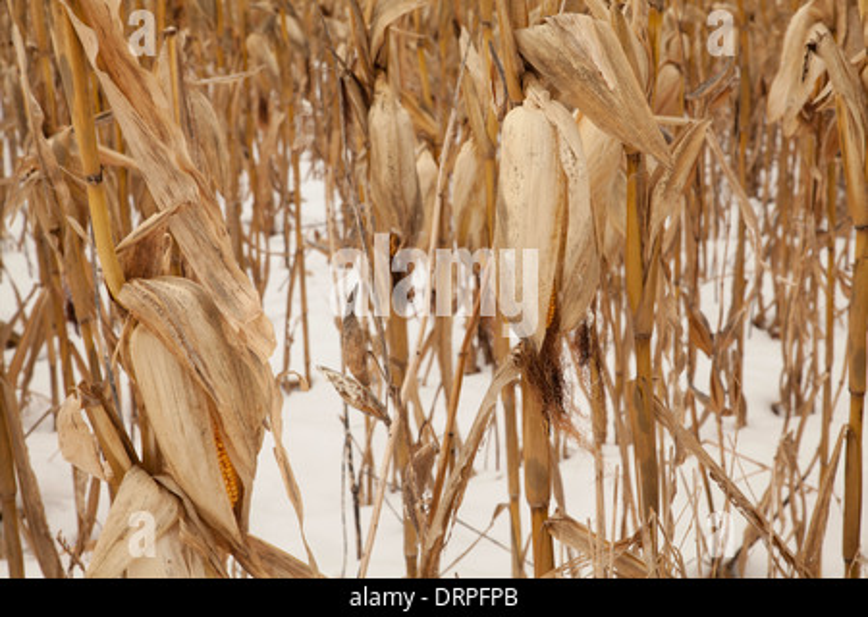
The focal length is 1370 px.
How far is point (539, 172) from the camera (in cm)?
121.0
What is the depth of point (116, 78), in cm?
113.1
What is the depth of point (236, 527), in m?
1.153
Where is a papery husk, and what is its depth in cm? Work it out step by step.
Pixel: (548, 209)
Edges: (533, 85), (564, 330)
Apparent size = √((564 - 533)² + (330 - 85)²) = 247 px
Physical size ≈ 22.0 cm
Depth = focal length × physical size / apparent size = 1370 × 22.0 / 247 = 122.0 cm
